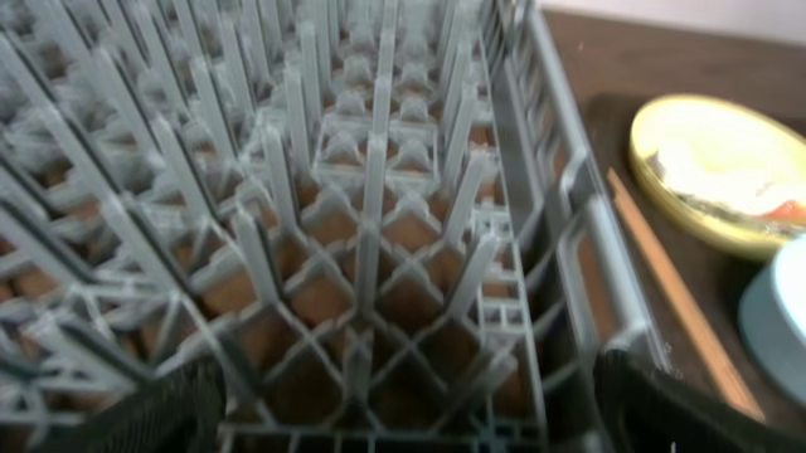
Input: Which side should I shove the yellow plate at (x=734, y=144) from, left or right, so it slides out of the frame across the closer side edge?
Output: Left
Input: Scanning this image left to right, as in English, would you reach the light blue bowl at (x=773, y=300) before or after the centre?
Output: After
Input: Sliding the yellow plate at (x=734, y=144) straight sideways out of the frame, which way is the longer trip, left or right?
Output: Left
